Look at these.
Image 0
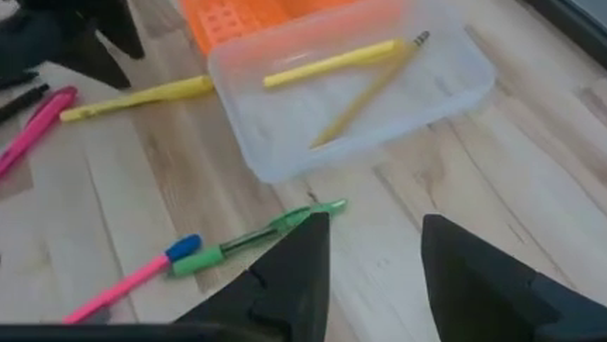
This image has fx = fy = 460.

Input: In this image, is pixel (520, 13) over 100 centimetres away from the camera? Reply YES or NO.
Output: NO
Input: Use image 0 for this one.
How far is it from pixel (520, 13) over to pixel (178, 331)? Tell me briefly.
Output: The distance is about 50.1 centimetres.
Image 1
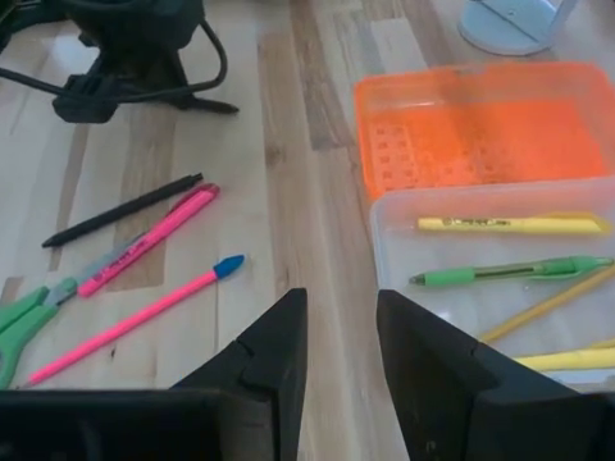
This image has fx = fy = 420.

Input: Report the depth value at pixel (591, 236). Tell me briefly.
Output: Roughly 31.0 centimetres.
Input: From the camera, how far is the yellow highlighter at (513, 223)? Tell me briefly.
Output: 31.1 centimetres, roughly.
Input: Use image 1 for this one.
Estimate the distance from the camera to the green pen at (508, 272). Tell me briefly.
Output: 29.8 centimetres, roughly.
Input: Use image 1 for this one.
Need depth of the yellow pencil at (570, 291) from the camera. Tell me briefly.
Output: The depth is 28.8 centimetres.
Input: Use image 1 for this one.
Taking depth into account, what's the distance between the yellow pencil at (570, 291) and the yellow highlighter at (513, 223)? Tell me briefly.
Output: Roughly 6.0 centimetres.
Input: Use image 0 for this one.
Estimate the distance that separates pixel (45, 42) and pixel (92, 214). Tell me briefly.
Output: Close to 13.6 centimetres.
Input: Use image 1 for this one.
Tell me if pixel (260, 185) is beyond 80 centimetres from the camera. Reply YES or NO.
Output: NO
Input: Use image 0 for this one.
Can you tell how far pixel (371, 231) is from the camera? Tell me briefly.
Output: Pixel (371, 231) sits about 34.1 centimetres away.
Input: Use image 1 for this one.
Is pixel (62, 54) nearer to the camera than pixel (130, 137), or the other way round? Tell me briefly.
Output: Pixel (130, 137), it seems.
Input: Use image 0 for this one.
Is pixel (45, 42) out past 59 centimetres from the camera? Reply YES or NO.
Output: NO
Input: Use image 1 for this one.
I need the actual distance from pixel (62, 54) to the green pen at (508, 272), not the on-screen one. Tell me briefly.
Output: They're about 53.9 centimetres apart.
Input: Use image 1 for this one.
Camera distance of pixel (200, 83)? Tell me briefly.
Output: Looks like 41.8 centimetres.
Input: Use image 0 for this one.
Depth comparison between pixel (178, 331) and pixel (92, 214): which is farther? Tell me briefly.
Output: I think pixel (92, 214).
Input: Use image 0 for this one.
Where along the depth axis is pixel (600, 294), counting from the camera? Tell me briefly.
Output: It's about 30.6 centimetres away.
